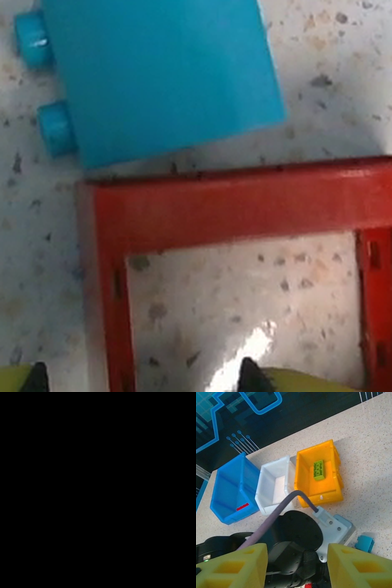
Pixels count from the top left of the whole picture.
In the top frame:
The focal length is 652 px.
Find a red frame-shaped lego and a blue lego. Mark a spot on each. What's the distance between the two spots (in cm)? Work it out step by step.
Red frame-shaped lego: at (286, 196), depth ~ 9.3 cm
Blue lego: at (154, 62), depth ~ 9.5 cm
Offset in the image plane ~ 2.7 cm
Depth offset = 9.5 - 9.3 = 0.2 cm
Total distance = sqrt(offset in the image plane**2 + depth offset**2) = sqrt(2.7**2 + 0.2**2) = 2.7 cm
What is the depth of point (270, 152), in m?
0.13
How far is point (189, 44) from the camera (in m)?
0.09
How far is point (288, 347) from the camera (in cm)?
12.7
